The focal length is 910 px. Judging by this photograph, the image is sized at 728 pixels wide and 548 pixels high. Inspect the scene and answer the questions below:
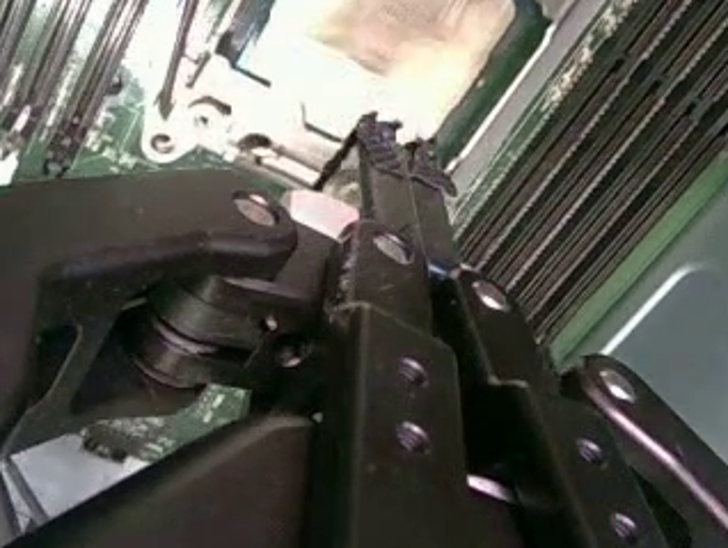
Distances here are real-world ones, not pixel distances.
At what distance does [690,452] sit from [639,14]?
0.107 meters

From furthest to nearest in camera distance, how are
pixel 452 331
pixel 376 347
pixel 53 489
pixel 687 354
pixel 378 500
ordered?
pixel 53 489, pixel 687 354, pixel 452 331, pixel 376 347, pixel 378 500

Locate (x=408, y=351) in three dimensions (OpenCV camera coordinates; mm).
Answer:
(5, 8, 97)

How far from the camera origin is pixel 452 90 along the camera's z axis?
18.9 centimetres

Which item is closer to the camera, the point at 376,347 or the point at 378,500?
the point at 378,500

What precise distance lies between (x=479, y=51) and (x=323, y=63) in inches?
1.25

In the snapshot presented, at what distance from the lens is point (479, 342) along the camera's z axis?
0.116m

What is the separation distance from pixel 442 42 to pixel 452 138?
0.077ft

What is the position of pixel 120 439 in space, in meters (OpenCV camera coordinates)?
(-0.067, 0.045, 0.250)

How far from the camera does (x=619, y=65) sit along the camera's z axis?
0.637 feet

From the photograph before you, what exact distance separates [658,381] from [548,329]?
0.032 m

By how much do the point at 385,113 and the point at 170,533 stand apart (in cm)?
13.5

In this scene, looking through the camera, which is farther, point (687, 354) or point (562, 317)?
point (562, 317)

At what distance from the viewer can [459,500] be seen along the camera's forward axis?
0.080m

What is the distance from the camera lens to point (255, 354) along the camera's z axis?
0.112m

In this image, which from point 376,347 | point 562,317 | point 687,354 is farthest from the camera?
point 562,317

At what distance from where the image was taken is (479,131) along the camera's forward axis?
0.198 meters

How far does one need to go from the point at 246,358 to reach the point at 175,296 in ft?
0.043

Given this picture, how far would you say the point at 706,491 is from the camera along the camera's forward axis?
107mm

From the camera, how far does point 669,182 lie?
8.32 inches

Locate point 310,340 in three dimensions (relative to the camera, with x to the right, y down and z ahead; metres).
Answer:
(-0.007, 0.008, 0.114)

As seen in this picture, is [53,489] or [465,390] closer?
[465,390]

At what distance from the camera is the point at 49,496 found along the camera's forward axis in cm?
27.8
